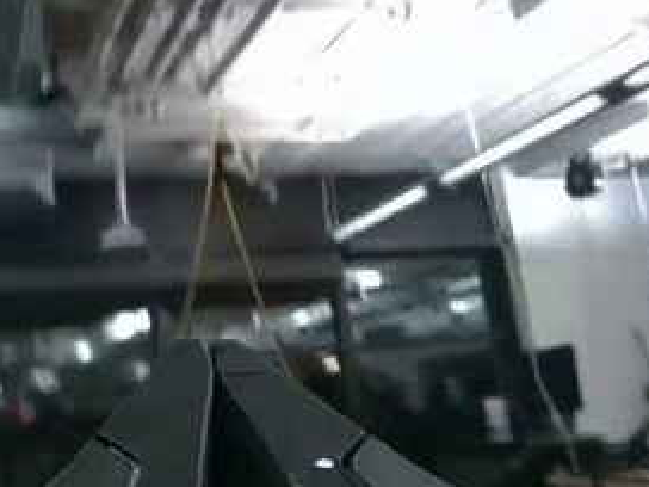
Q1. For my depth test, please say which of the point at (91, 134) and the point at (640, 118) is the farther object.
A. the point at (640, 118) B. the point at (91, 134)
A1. A

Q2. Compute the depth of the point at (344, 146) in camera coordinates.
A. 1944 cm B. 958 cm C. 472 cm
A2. C

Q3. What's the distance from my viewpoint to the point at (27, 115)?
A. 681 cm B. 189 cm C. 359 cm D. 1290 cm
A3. C

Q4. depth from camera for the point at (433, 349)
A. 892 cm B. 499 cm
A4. B

